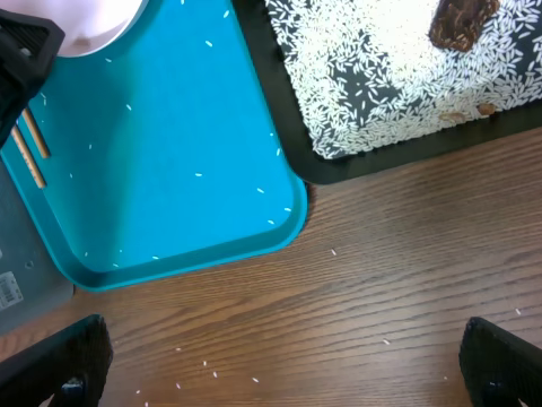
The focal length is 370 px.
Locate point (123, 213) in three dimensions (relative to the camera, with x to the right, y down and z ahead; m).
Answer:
(-0.146, 0.010, 0.370)

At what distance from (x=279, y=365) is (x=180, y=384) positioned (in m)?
0.136

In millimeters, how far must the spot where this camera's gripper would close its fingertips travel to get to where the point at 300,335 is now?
270

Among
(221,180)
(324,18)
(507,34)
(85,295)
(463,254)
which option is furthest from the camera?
(85,295)

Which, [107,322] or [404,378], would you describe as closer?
[404,378]

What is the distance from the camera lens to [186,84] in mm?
303

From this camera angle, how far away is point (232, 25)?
27.6 cm

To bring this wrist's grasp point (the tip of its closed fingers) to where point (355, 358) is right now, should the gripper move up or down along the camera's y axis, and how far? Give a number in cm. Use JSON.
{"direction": "down", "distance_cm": 10.9}

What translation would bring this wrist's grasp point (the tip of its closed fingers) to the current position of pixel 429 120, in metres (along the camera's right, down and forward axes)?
(0.107, -0.092, 0.155)

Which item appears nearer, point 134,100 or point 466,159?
point 466,159

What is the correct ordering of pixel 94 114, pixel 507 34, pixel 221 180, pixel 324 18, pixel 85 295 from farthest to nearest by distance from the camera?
pixel 85 295 → pixel 94 114 → pixel 221 180 → pixel 324 18 → pixel 507 34

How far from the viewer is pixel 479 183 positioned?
0.255m

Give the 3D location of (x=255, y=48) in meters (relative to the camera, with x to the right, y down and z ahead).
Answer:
(-0.011, -0.113, 0.266)

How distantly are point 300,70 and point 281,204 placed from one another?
10.6 centimetres

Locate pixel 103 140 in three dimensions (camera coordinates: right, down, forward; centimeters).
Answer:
(-15.8, -5.9, 35.0)

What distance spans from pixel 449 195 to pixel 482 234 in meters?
0.039

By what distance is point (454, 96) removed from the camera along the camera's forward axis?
24.0cm

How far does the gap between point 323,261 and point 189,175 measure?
0.141 meters

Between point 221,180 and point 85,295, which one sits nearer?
point 221,180

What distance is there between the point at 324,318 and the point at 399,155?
0.164m

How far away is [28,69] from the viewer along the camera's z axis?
231mm

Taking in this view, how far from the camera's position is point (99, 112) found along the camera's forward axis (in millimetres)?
341

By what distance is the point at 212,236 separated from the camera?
0.342m

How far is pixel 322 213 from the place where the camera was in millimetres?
302

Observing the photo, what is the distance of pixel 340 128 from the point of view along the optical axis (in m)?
0.273

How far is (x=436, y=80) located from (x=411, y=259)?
136 millimetres

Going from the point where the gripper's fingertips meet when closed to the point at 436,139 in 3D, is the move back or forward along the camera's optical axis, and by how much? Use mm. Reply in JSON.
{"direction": "forward", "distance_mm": 153}
